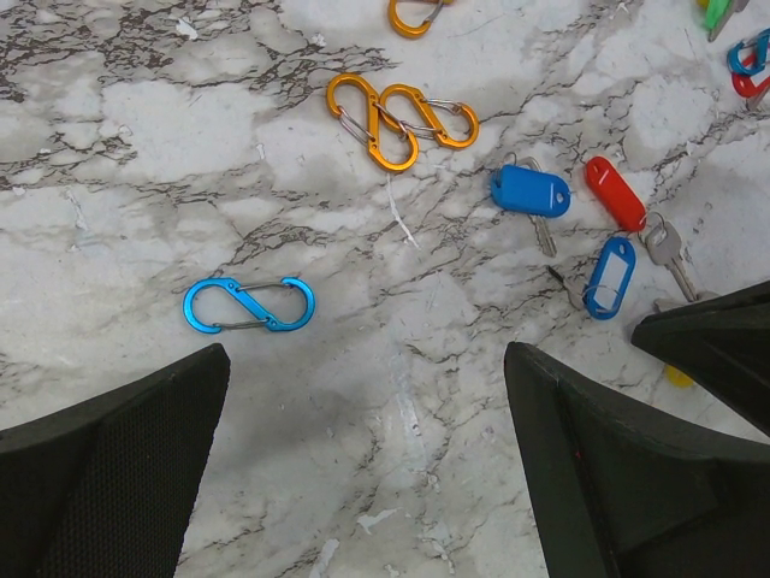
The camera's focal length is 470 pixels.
[request] After a left-right mirror of this image, would the red-tagged key @ (x=605, y=181) sit in the left or right half?
[reply] Left.
[request] False or true: from the camera, it is false that the bare silver key @ (x=664, y=241) is right of the blue tag @ (x=527, y=192)?
[reply] False.
[request] Judging by the camera image, is 'the gripper is not to the right of the bare silver key @ (x=664, y=241)' false or true?
[reply] True.
